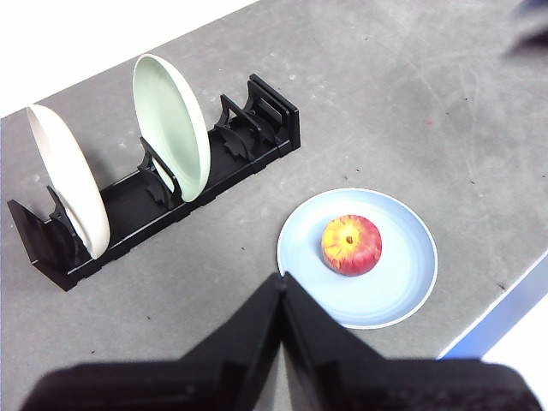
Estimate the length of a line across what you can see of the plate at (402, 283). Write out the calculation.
True span ~ 20.1 cm
Edge pixels: (300, 204), (422, 305)
Span in the image = sqrt((422 - 300)**2 + (305 - 204)**2) = 158 px
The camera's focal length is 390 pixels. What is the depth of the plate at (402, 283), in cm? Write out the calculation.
Distance from the camera = focal length * true span / span in the image = 390 * 20.1 / 158 = 49.6 cm
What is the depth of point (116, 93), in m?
0.749
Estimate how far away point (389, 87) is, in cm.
69.8
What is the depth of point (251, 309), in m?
0.101
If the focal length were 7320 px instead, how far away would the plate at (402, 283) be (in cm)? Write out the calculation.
Distance from the camera = focal length * true span / span in the image = 7320 * 20.1 / 158 = 931.2 cm
